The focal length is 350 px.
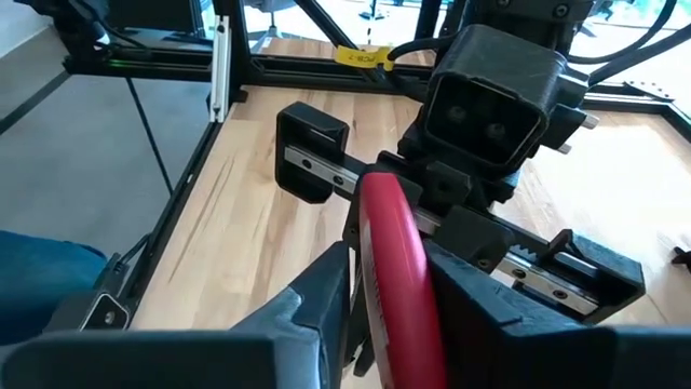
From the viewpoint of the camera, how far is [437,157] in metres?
0.169

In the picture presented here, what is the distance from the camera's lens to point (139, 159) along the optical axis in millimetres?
1523

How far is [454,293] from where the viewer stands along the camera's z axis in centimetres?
7.4

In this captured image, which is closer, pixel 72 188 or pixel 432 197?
pixel 432 197

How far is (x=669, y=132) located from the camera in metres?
0.567

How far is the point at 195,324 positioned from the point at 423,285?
285mm

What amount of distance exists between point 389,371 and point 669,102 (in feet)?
2.580

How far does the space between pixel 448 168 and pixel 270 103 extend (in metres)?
0.439

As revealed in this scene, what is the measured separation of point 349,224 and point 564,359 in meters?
0.143

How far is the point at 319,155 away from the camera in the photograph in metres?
0.191

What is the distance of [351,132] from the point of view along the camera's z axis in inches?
20.05

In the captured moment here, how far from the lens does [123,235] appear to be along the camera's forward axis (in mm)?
1247

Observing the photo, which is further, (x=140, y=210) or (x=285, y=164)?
(x=140, y=210)

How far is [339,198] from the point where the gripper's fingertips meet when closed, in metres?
0.309

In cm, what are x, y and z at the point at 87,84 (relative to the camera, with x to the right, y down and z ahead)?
(-145.3, -60.5, 190.0)

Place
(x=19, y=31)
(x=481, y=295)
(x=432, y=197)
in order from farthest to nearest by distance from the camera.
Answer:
(x=19, y=31), (x=432, y=197), (x=481, y=295)

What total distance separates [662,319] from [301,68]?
0.578 metres

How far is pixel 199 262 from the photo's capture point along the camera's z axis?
1.131 feet

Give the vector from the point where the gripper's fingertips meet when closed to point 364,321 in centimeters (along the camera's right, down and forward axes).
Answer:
(-0.6, 3.3, 3.3)

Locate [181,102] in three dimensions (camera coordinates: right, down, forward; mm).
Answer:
(-912, -497, 1859)

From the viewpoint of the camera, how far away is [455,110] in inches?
5.97

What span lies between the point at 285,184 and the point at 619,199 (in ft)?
1.495

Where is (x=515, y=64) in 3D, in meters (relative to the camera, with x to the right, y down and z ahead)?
(0.065, -0.052, 0.138)

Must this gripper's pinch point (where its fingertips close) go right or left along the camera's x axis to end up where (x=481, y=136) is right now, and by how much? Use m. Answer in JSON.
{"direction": "right", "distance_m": 0.047}

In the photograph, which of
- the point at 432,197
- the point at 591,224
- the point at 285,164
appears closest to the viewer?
the point at 432,197

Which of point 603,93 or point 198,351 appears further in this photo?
point 603,93

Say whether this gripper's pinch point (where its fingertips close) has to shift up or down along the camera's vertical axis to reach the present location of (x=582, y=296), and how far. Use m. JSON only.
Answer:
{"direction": "down", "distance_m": 0.027}
